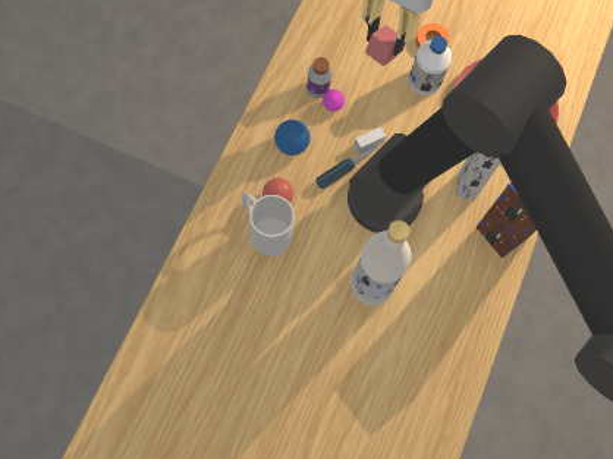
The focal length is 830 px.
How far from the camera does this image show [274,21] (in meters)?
2.710

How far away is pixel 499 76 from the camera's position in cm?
97.5

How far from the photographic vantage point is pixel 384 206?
4.591 ft

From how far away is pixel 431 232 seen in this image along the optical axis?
1522 mm

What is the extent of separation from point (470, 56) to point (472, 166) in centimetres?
33.3

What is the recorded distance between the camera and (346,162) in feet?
5.029

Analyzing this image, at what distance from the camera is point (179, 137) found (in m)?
2.556

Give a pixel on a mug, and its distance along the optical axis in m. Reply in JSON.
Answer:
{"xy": [270, 222], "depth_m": 1.507}

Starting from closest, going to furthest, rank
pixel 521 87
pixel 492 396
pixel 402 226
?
pixel 521 87 < pixel 402 226 < pixel 492 396

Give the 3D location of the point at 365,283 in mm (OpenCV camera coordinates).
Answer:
(98, 89, 1369)

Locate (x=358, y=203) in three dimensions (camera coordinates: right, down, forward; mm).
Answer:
(94, -48, 1495)

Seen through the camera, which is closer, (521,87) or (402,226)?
(521,87)

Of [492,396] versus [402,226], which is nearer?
[402,226]

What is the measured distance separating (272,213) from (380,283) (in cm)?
26.5

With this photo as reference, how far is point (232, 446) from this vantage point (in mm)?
1379

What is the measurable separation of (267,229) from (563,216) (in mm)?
640

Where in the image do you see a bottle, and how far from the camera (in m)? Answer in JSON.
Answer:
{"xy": [382, 264], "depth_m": 1.277}

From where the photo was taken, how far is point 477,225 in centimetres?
151.7

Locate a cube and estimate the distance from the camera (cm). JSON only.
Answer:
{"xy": [382, 46], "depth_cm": 140.2}

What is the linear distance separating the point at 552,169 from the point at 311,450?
0.659 meters
